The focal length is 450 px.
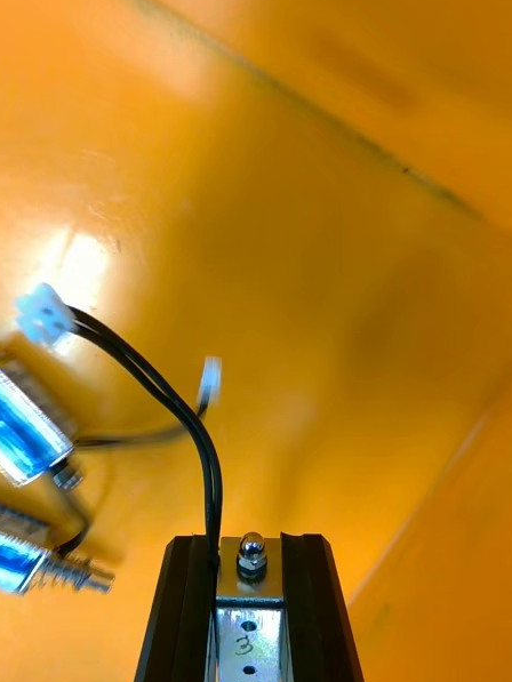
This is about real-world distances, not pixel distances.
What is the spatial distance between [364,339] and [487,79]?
74mm

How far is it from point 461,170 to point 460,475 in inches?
3.70

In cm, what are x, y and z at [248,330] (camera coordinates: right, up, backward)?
(-0.2, 0.3, -12.6)

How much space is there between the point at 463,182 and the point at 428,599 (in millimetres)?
124

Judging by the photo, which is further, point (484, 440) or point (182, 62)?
point (484, 440)

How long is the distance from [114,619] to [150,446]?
69 mm

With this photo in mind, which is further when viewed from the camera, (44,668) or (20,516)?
(44,668)

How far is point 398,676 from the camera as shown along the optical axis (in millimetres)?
136

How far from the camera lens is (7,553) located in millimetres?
122

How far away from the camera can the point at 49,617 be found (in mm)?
148

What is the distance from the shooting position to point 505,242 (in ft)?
0.422

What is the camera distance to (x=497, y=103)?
0.115 m

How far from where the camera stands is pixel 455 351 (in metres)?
0.138

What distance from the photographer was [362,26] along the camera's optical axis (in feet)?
0.345

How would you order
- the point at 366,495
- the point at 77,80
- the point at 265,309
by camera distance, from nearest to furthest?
the point at 77,80 < the point at 265,309 < the point at 366,495

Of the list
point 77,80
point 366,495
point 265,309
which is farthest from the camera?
point 366,495

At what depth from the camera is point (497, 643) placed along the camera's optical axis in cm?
11.5

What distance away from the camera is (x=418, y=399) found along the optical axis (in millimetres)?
141

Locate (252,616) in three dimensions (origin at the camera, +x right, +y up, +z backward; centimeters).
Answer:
(-0.1, -5.4, -8.7)

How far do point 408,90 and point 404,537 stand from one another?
139 mm

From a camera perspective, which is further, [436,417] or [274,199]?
[436,417]

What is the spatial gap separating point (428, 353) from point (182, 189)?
3.37 inches

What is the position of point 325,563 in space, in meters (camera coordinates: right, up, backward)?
(0.014, -0.046, -0.092)
